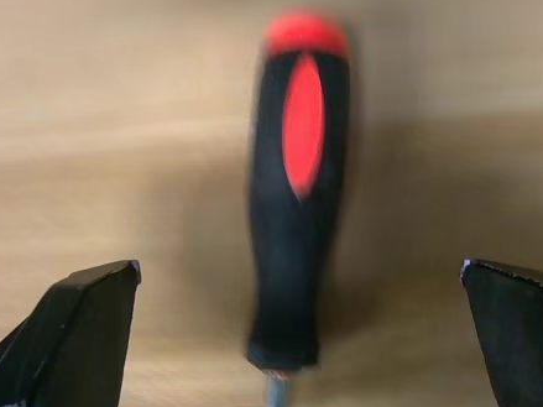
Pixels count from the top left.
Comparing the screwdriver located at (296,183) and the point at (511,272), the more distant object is the screwdriver located at (296,183).
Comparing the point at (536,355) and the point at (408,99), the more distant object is the point at (408,99).
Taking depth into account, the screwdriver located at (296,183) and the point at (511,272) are 5.0 centimeters apart.
